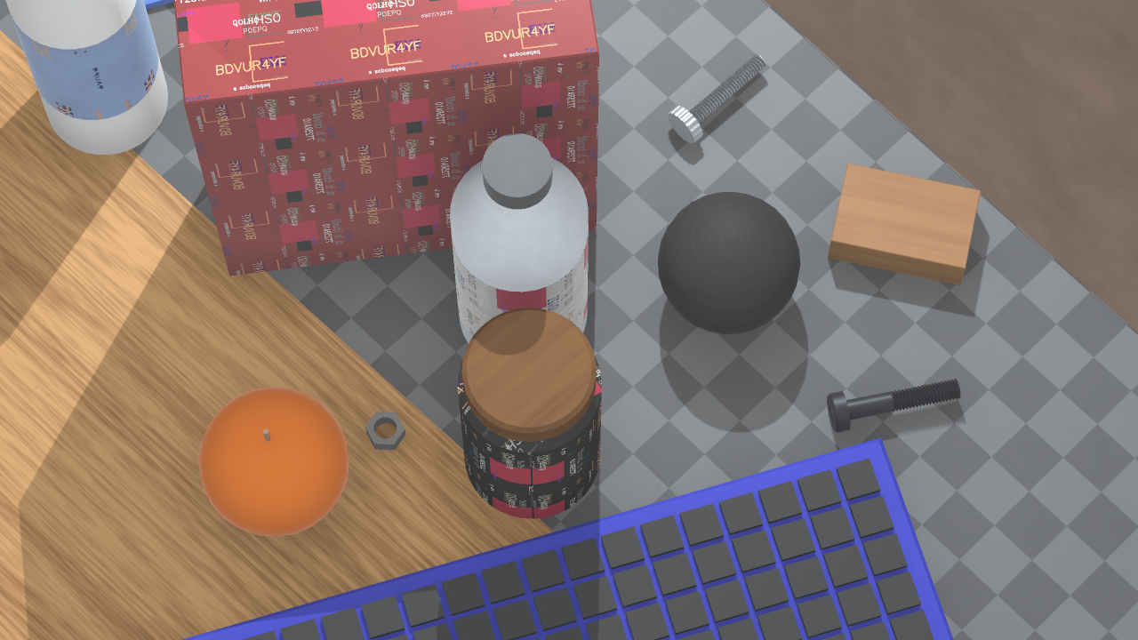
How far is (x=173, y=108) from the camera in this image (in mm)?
1554

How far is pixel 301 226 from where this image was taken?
1.476 meters

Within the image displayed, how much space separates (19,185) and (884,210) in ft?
1.370

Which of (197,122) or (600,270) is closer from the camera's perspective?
(197,122)

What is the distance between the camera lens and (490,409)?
136.8 cm

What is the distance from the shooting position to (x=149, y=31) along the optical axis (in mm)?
1487

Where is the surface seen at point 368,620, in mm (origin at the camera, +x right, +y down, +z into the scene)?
(-91, 136, 1441)

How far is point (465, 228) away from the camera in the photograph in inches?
54.79

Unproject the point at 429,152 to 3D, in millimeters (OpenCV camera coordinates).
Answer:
(-62, -75, 1420)

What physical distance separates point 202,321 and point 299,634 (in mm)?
168

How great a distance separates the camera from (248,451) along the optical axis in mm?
1422

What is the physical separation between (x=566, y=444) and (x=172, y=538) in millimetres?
208

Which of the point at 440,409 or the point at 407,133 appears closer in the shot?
the point at 407,133

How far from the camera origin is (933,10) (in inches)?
75.69

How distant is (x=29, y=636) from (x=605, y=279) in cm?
31.8

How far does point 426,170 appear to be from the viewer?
1.437 meters
